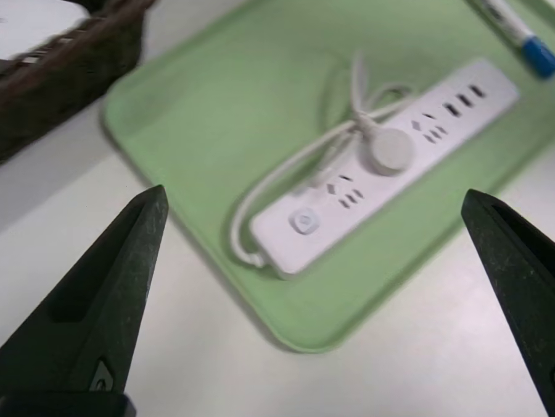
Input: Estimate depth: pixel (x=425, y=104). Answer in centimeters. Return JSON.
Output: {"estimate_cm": 30}
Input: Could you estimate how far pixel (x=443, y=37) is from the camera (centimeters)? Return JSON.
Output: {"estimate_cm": 36}
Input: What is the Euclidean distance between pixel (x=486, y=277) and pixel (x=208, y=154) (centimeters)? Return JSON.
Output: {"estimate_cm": 23}
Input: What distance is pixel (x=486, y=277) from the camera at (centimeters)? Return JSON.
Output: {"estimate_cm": 30}
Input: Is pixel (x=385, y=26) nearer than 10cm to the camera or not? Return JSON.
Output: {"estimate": false}
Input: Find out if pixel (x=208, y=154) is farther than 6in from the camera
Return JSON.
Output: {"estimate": true}
